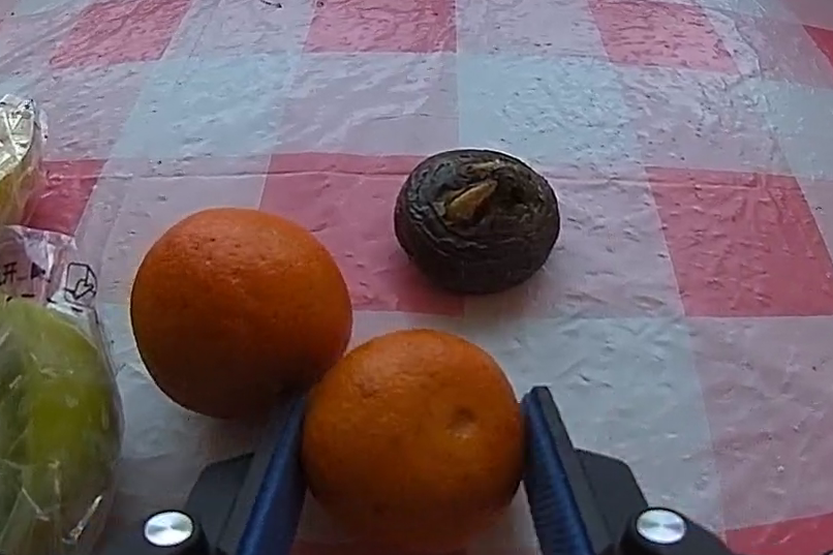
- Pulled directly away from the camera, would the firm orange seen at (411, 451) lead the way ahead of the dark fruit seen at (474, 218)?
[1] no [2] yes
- 1
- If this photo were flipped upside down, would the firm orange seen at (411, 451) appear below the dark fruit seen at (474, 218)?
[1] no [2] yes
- 1
